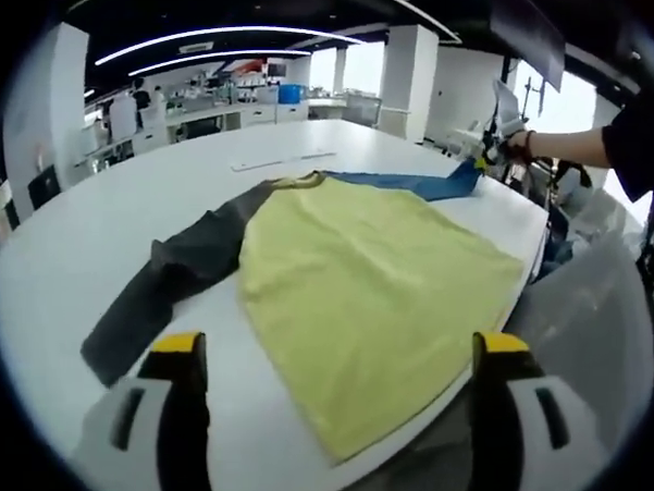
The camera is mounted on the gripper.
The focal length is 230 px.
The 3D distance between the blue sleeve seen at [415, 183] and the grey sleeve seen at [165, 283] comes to 0.51 metres.
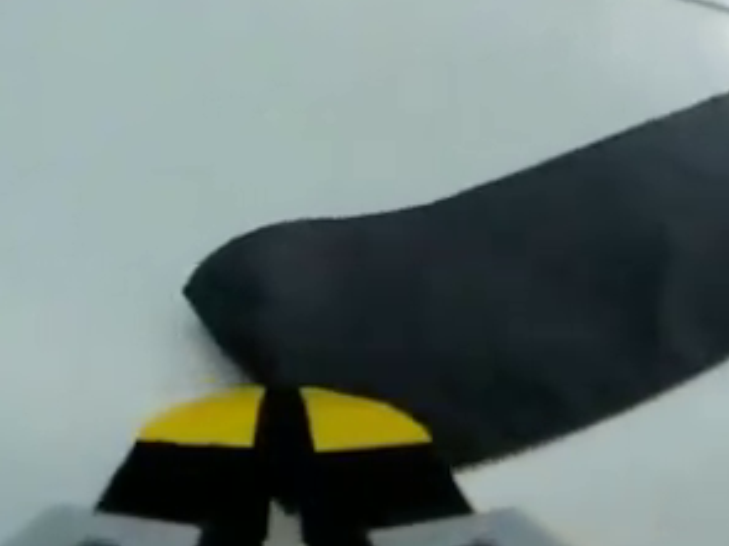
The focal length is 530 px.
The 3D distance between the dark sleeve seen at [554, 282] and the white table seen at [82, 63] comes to 0.28 metres.
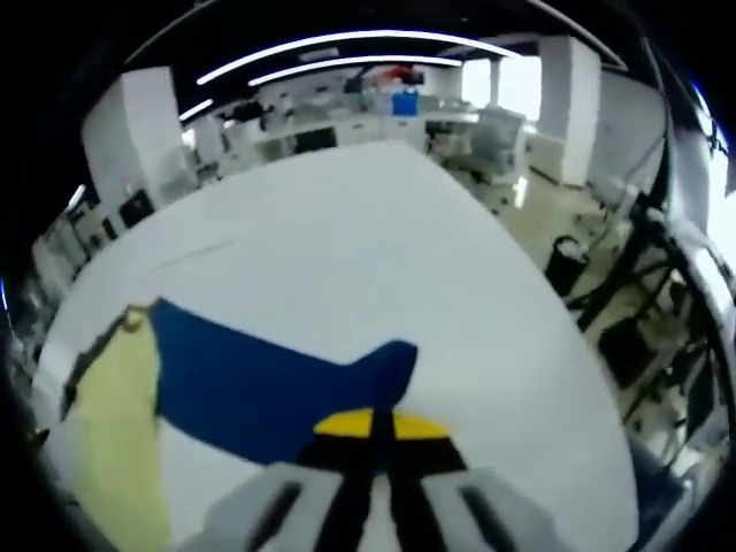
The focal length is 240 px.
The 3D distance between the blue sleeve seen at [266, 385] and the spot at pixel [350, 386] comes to 0.08 metres.
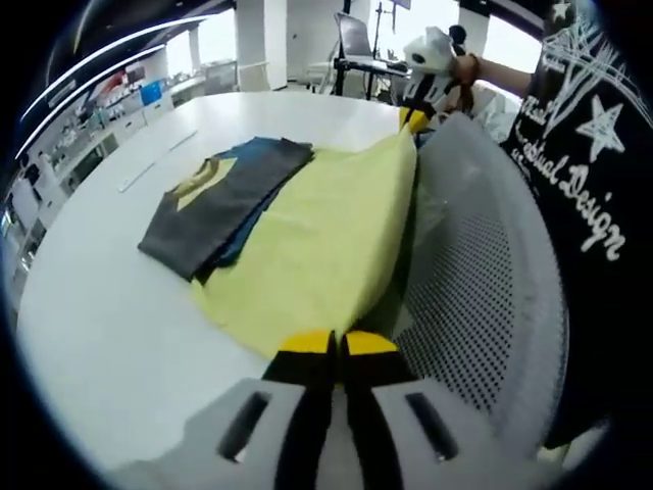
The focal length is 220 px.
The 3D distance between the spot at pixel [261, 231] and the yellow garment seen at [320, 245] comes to 0.09 metres.
